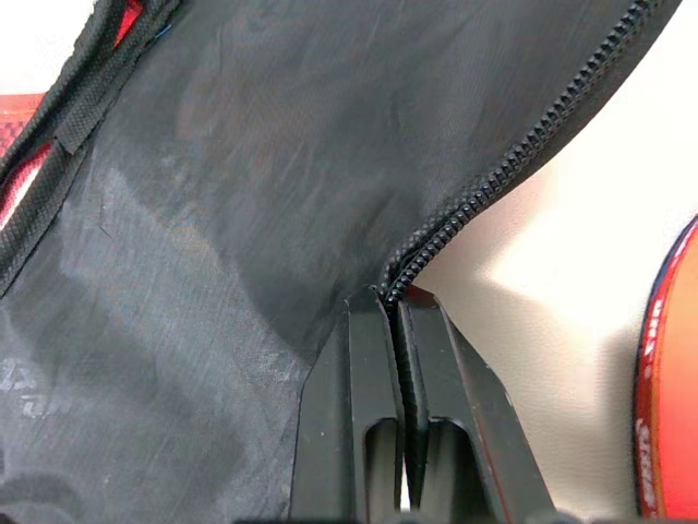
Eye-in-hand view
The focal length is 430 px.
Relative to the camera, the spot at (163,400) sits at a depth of eleven centimetres.
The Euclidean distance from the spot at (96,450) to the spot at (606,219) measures fourteen centimetres.
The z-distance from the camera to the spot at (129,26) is fifteen centimetres.
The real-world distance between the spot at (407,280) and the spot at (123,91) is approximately thirteen centimetres.
